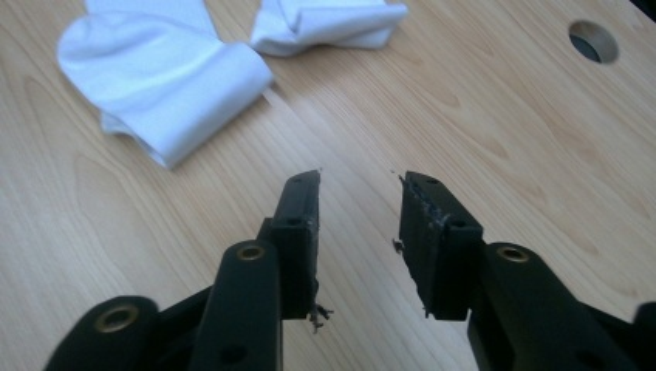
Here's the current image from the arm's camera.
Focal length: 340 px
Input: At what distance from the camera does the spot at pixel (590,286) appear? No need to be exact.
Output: 21 cm
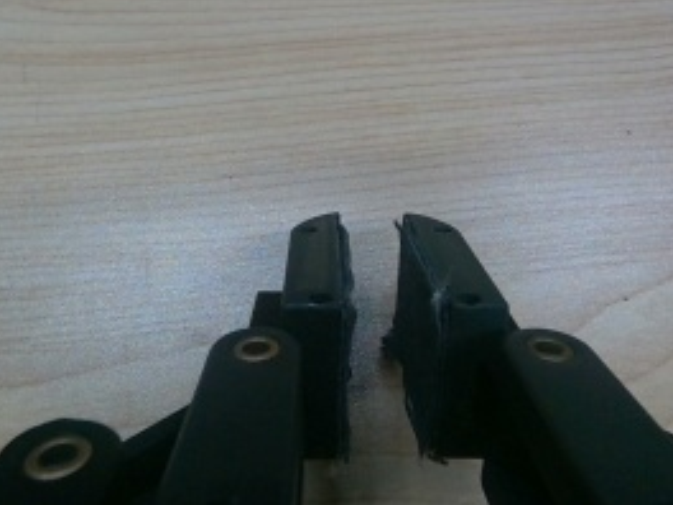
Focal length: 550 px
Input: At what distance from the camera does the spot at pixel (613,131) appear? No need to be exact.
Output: 13 cm
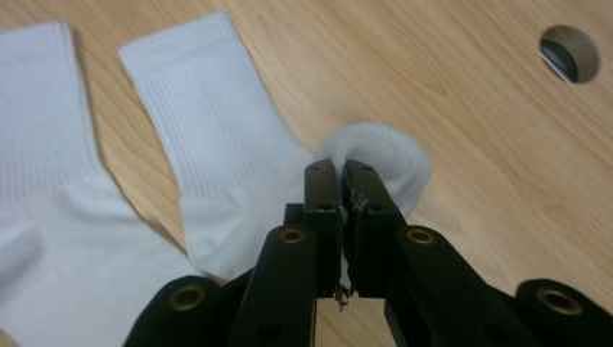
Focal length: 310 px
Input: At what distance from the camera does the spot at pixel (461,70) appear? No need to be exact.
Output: 22 cm
